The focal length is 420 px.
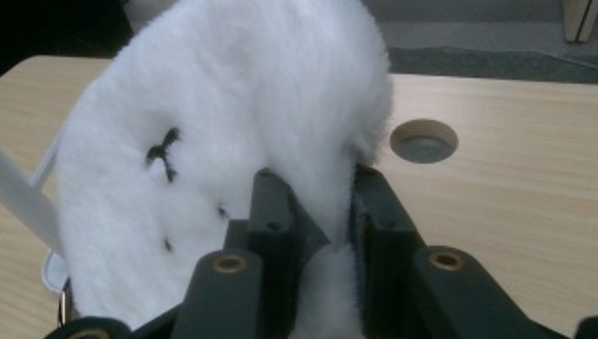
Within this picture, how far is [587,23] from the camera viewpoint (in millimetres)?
1372

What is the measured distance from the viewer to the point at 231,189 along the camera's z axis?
0.116 meters

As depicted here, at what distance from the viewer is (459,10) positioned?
168.5 centimetres

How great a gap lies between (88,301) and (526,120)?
31.7 cm

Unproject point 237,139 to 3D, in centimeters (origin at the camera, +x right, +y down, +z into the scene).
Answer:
(-1.7, -0.8, 11.0)

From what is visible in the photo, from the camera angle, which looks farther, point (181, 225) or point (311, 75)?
point (181, 225)

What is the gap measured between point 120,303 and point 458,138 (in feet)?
0.864

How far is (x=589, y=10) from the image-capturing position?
4.398 ft

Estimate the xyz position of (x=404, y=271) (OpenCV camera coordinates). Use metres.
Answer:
(0.019, 0.019, 0.076)

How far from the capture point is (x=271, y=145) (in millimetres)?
98

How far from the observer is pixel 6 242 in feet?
1.062

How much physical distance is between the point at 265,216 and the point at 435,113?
0.295m

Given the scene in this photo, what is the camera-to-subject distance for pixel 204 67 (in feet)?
0.373

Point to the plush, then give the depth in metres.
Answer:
(208, 132), 0.118 metres

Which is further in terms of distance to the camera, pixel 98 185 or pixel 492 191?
pixel 492 191

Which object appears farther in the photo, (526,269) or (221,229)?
(526,269)

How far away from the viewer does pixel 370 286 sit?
0.080m

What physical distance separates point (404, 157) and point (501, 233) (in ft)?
0.297
